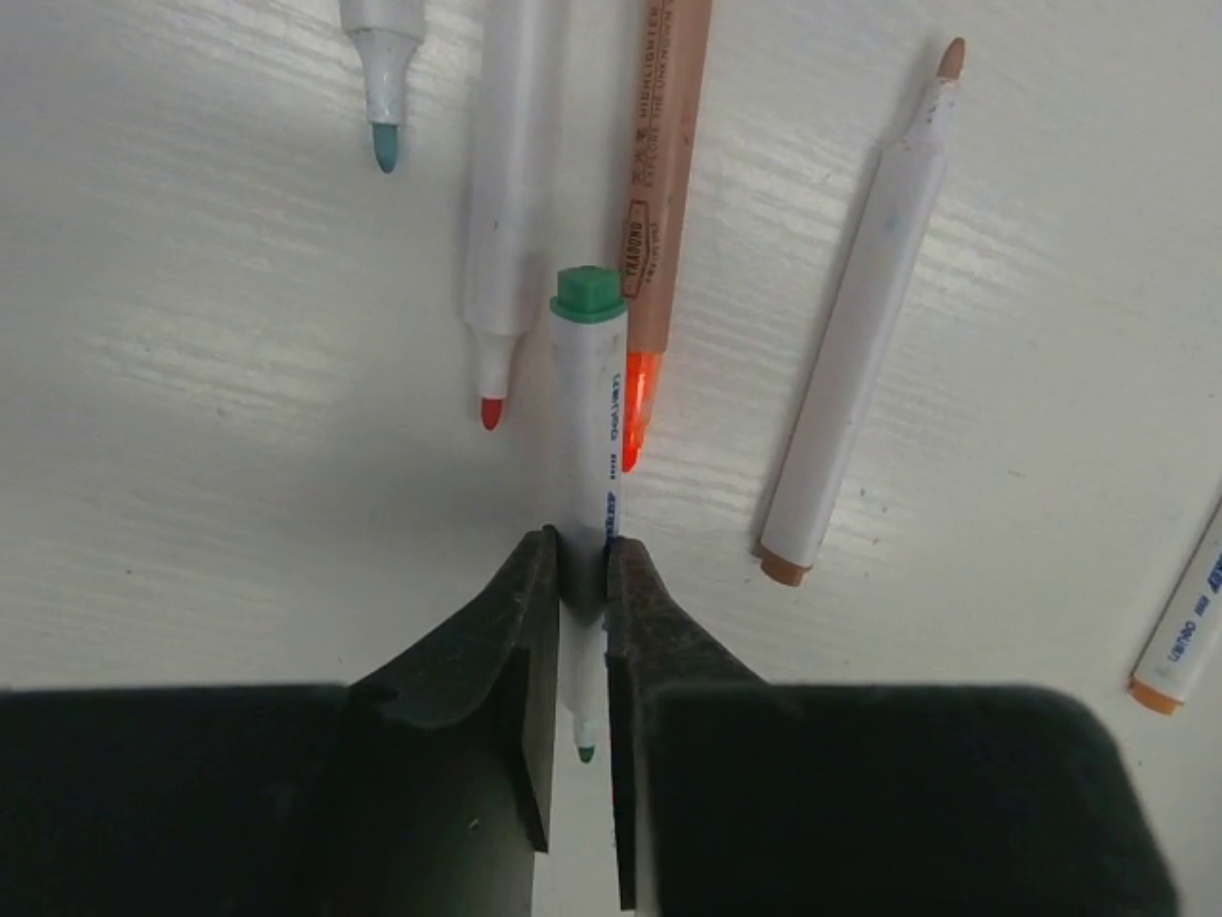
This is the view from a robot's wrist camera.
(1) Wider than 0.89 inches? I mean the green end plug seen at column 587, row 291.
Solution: no
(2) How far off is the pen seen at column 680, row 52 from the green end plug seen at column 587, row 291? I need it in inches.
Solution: 1.8 inches
